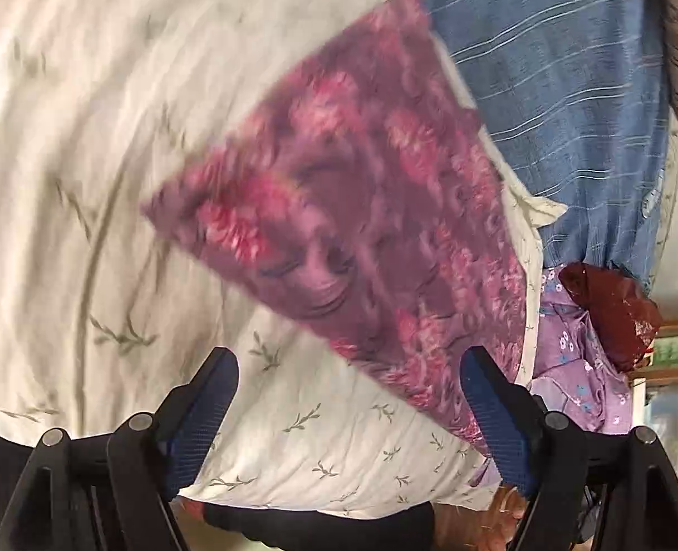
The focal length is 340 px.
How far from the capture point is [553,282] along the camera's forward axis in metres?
0.739

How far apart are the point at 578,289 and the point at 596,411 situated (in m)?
0.320

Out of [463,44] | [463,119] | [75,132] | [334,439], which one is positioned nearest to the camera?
[75,132]

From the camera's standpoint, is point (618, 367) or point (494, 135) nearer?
point (494, 135)

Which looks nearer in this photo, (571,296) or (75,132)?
(75,132)

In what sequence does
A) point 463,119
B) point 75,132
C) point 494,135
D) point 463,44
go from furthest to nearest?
point 494,135
point 463,44
point 463,119
point 75,132

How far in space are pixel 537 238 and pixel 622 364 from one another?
0.444 meters

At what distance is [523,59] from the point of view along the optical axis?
1.285ft

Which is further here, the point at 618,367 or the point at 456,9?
the point at 618,367

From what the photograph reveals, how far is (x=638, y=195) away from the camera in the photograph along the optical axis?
1.803ft

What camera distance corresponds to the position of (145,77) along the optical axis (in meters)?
0.132

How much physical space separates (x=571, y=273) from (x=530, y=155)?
40.0 cm

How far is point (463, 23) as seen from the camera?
36.4cm

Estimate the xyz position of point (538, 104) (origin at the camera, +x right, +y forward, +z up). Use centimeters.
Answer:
(32.8, 44.7, 28.1)

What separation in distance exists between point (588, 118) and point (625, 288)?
498 millimetres

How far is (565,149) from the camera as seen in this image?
0.498 meters

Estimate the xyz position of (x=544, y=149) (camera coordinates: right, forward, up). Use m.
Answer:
(0.367, 0.507, 0.225)

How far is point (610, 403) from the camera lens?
0.598 metres

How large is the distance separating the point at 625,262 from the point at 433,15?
2.783 feet

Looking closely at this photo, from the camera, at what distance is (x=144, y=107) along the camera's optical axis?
0.134m

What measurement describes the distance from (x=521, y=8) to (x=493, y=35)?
0.217 feet

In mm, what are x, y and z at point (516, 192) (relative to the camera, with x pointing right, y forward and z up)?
(326, 558, 151)

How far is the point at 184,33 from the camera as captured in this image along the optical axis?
142 mm
